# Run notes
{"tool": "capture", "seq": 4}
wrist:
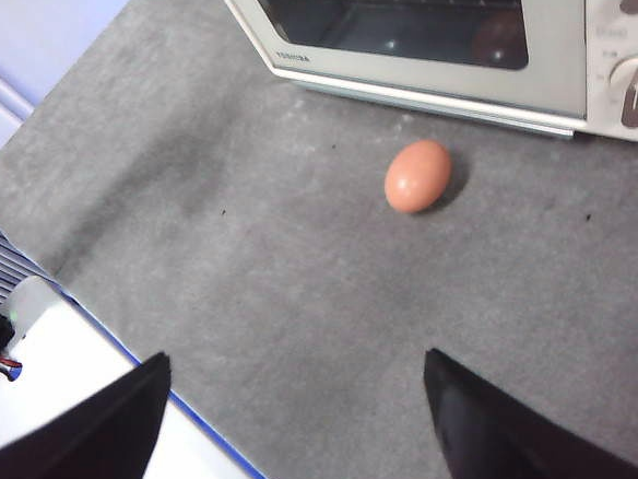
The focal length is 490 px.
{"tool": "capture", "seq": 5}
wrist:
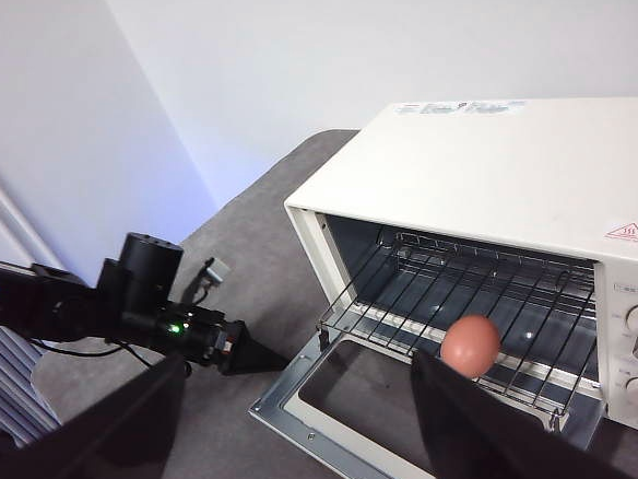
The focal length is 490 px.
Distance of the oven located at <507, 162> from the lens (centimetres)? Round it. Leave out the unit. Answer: 41
